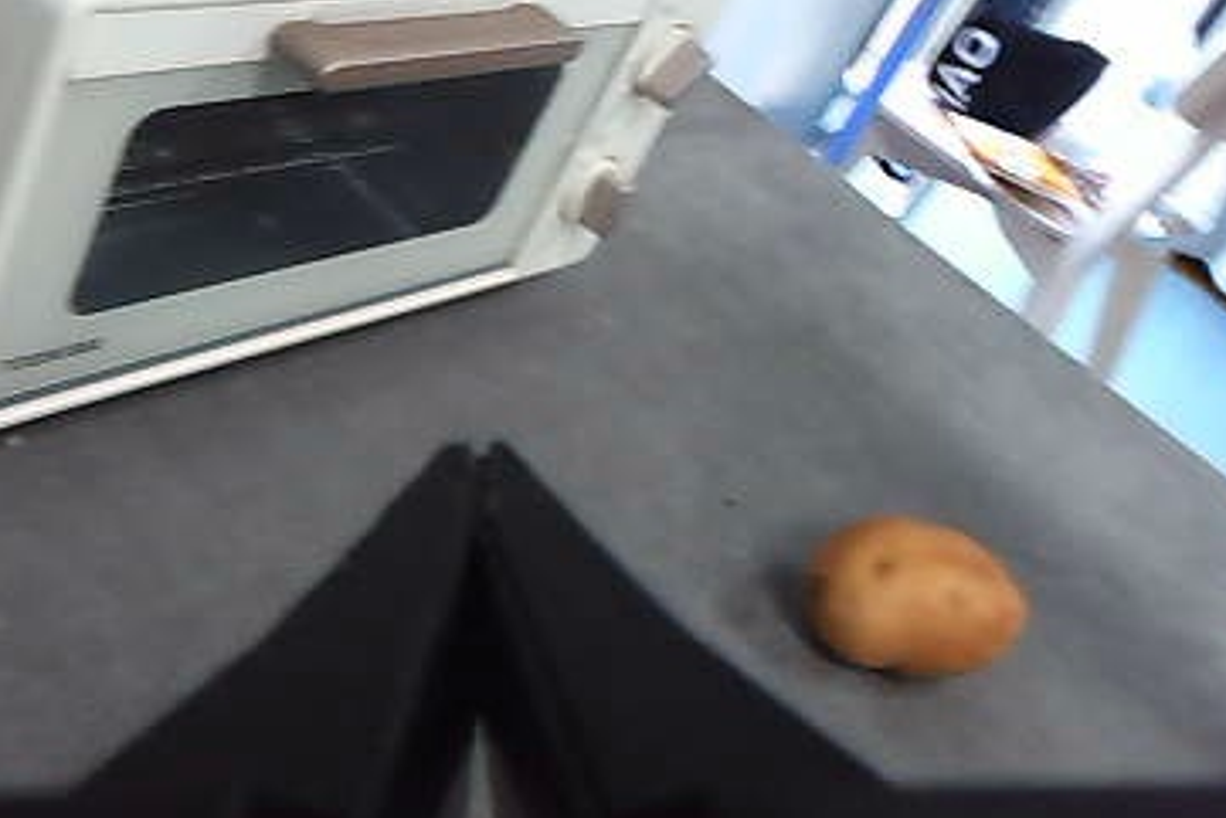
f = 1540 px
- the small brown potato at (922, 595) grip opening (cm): 6.2
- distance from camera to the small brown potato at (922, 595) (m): 0.620
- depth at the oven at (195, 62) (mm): 473
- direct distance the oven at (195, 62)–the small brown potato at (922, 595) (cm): 36.4
